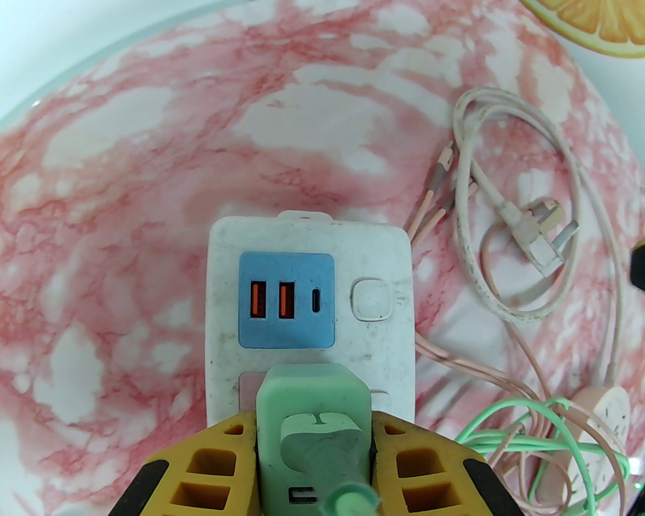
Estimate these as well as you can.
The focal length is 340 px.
Is the green plug at column 313, row 397 closer to the camera than the white power strip at column 375, row 252? Answer closer if so, farther if not.
Closer

With the white power strip at column 375, row 252 held fixed, is a leftward move what the gripper needs to line up with it? True or false?
False

Tell me if the white power strip at column 375, row 252 is up or down from the green plug at column 313, row 397 in this photo.
Up

